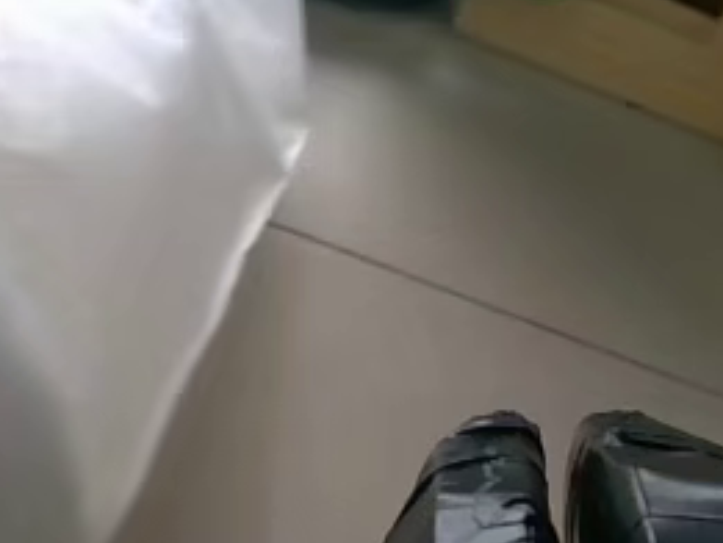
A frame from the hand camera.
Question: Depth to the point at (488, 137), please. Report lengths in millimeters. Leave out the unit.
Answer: 289

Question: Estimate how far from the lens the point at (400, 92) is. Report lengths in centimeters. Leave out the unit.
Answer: 29.5

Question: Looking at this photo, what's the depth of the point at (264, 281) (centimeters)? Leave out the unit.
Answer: 21.7

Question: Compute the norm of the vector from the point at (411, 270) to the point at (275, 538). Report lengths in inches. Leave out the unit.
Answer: 3.3

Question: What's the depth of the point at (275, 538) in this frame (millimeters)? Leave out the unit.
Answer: 163

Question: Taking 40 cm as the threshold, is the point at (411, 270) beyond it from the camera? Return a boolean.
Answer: False

